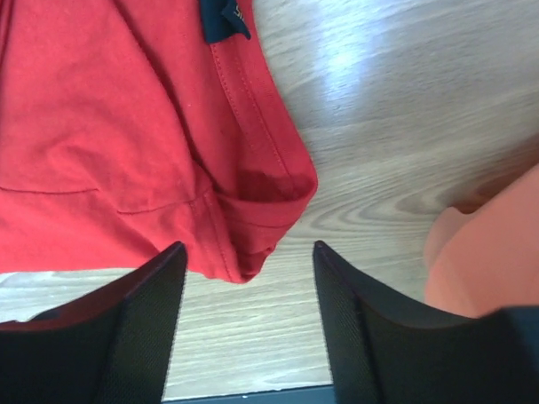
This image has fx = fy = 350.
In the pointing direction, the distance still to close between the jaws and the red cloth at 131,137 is 0.04 meters.
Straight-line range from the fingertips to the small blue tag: 0.09 meters.
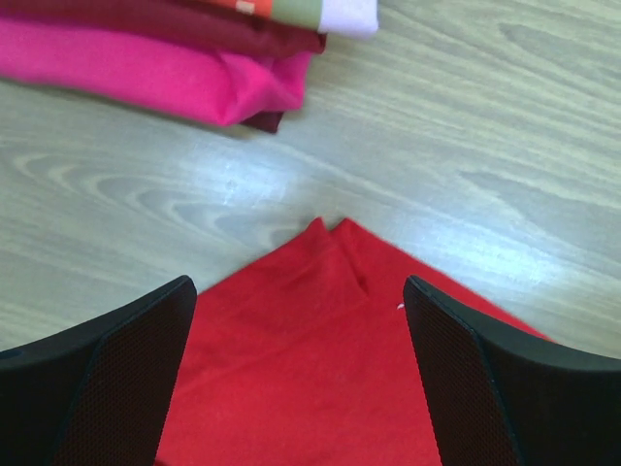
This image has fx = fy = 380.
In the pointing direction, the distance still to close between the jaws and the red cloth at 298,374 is 0.01 meters.
